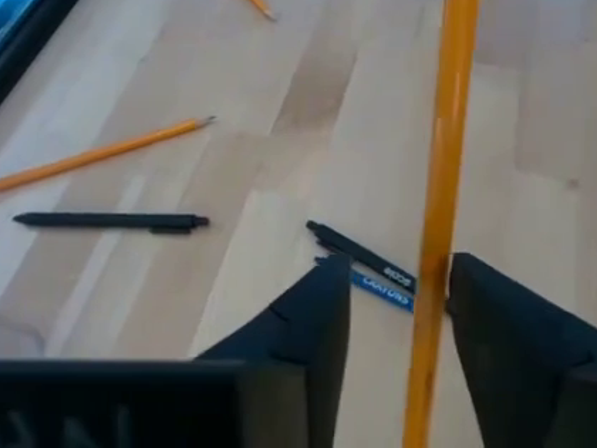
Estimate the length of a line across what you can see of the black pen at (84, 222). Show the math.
Real size ~ 14.5 cm
Edges: (14, 221), (208, 224)
Apparent size = sqrt((208 - 14)**2 + (224 - 221)**2) = 194 px
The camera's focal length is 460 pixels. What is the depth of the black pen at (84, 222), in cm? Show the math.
Depth = focal length * real size / apparent size = 460 * 14.5 / 194 = 34.4 cm
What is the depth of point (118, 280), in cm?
31.3
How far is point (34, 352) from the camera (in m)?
0.29
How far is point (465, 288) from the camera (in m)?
0.09
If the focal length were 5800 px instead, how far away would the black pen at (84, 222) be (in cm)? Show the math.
Depth = focal length * real size / apparent size = 5800 * 14.5 / 194 = 433.5 cm
